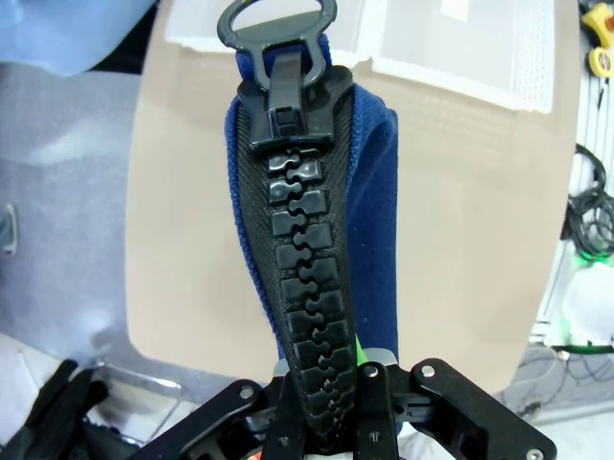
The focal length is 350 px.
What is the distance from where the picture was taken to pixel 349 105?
9.3 centimetres

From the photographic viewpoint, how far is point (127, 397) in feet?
5.020

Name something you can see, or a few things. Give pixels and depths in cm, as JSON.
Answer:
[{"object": "pouch", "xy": [369, 219], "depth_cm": 13.3}]

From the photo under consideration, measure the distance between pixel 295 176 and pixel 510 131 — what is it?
41.8cm

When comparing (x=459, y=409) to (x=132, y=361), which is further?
(x=132, y=361)

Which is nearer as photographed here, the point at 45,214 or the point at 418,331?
the point at 418,331

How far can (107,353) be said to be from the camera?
150.3 cm

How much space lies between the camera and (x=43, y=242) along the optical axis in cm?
138.8

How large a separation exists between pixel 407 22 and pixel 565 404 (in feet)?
7.132

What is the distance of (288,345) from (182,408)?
1.788 metres

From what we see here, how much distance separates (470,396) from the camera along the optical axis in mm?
89

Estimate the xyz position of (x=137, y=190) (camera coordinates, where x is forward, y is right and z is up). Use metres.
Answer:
(0.405, -0.219, 0.058)

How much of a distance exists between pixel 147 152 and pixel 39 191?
1.459 meters

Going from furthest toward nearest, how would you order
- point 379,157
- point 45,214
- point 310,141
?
point 45,214
point 379,157
point 310,141

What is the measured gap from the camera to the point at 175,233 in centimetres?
41.7

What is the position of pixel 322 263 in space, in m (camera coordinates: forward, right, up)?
(0.080, 0.003, -0.006)

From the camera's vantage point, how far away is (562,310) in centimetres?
57.1

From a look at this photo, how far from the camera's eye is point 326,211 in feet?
0.262
